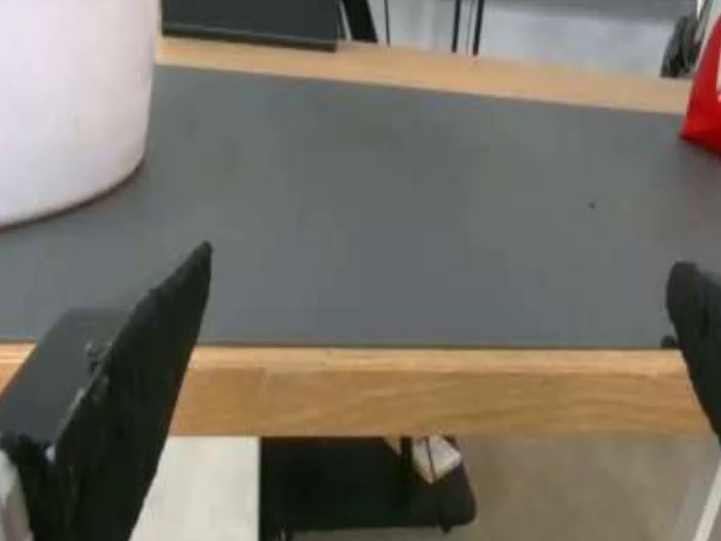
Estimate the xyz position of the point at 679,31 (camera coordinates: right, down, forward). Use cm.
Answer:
(124.6, -69.9, 224.5)

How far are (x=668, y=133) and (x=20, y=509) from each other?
58.5 cm

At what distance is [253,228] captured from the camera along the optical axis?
289 millimetres

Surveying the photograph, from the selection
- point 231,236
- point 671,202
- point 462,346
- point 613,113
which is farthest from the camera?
point 613,113

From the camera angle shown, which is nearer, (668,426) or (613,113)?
(668,426)

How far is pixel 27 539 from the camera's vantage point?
77 millimetres

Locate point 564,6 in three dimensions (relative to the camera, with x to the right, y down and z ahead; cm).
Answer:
(107.4, -103.7, 306.7)

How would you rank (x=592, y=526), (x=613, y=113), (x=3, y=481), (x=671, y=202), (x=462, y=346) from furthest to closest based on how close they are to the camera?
(x=592, y=526)
(x=613, y=113)
(x=671, y=202)
(x=462, y=346)
(x=3, y=481)

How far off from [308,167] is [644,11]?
3.317m

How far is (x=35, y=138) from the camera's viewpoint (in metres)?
0.249

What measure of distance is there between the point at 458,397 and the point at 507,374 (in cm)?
2.0

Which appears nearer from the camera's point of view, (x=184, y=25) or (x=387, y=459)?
(x=184, y=25)

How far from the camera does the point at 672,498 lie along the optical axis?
4.629 feet

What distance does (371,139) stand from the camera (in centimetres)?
42.2

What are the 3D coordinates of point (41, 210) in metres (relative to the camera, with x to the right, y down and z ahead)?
(-0.139, -0.019, 0.265)

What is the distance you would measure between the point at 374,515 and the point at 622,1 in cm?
272.7

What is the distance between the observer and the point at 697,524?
3.654 feet

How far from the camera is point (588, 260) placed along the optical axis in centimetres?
29.9

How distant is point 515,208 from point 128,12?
0.216m

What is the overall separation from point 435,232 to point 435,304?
6.1cm

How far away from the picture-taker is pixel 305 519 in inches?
47.46

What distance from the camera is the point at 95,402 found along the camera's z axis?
0.288 feet

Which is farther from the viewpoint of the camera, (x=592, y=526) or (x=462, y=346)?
(x=592, y=526)
